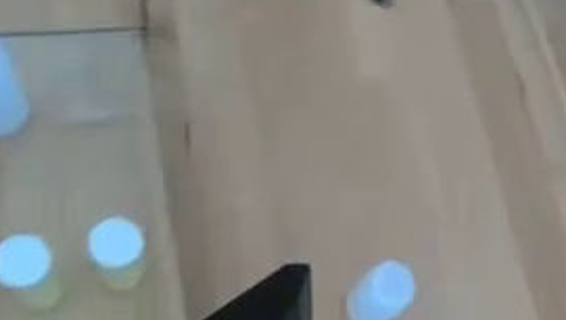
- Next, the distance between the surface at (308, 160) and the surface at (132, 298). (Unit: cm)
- about 17.3 centimetres
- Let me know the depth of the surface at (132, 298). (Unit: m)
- about 0.409 metres
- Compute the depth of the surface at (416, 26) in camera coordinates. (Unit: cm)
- about 59.3 centimetres
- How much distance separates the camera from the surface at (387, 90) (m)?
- about 0.558 metres
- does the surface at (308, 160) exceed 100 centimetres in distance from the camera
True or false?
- false
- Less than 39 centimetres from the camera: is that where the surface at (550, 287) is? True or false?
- false
